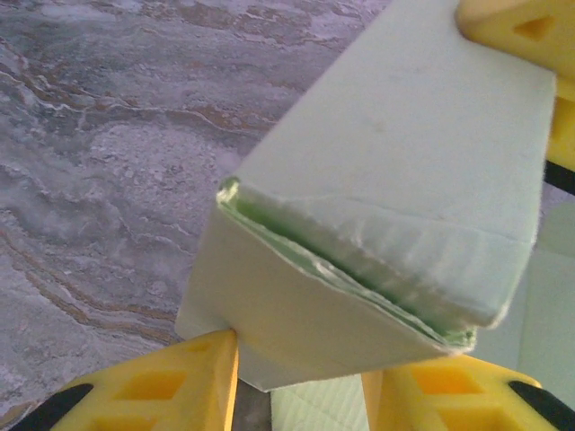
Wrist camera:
- farther object (pixel (27, 187) | pixel (458, 82)): Pixel (27, 187)
- pixel (134, 105) distance from pixel (458, 82): 16.9cm
- pixel (134, 105) depth estimate: 18.5cm
